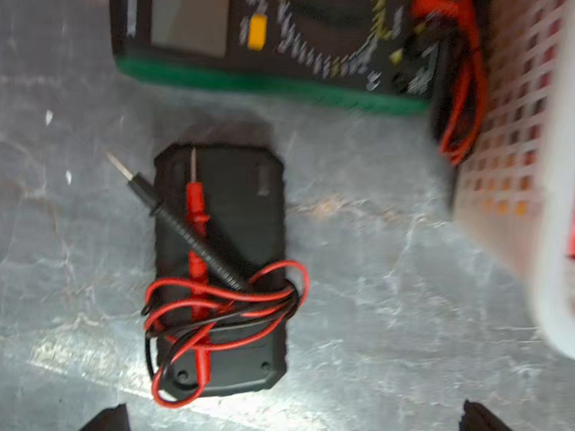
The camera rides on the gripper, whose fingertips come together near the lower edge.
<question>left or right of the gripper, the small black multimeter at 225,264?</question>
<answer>left</answer>
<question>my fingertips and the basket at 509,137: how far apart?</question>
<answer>6.2 in</answer>
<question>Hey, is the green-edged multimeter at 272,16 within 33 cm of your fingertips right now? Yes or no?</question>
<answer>yes</answer>
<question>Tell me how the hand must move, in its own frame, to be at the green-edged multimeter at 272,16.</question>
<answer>left 0.4 in, then up 3.9 in, then forward 5.1 in</answer>
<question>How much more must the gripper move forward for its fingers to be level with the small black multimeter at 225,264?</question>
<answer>2.9 in</answer>
